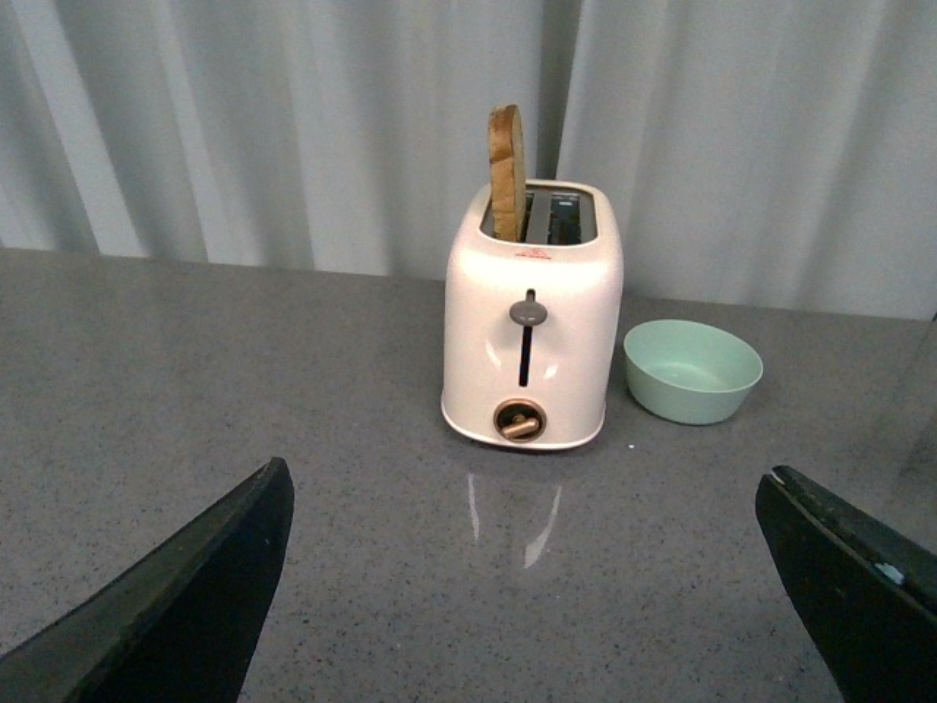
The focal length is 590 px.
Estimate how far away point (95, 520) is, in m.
0.399
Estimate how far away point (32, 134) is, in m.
0.728
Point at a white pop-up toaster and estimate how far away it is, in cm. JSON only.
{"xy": [532, 303], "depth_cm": 36.6}
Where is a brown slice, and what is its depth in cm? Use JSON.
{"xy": [505, 138], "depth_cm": 41.2}
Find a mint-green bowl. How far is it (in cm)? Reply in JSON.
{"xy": [691, 372], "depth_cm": 56.7}
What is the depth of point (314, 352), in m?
0.596
